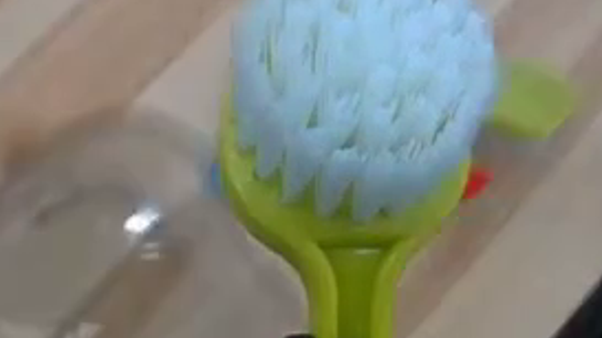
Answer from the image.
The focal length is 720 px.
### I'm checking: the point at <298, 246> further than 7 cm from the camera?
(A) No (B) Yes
B

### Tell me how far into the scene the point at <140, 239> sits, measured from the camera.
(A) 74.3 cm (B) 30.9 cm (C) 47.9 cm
B

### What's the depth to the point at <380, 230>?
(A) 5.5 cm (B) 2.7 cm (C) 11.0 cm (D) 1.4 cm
C

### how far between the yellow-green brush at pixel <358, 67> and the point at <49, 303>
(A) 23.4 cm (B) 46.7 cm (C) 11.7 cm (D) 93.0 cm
A

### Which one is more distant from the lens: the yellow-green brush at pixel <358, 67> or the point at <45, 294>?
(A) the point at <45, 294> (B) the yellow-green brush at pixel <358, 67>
A

